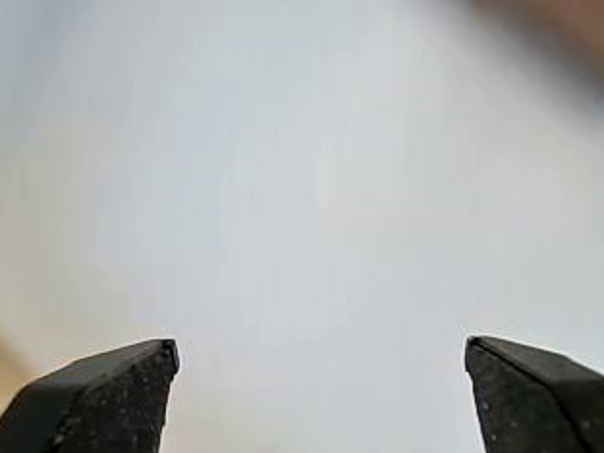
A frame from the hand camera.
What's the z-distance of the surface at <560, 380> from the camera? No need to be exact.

Its depth is about 7 cm.

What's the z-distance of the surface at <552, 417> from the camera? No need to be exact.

Its depth is about 7 cm.

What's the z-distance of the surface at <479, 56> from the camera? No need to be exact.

Its depth is about 15 cm.

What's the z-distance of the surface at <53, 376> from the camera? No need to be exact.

Its depth is about 8 cm.

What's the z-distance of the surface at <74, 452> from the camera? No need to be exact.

Its depth is about 6 cm.

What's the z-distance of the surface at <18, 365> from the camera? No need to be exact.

Its depth is about 14 cm.

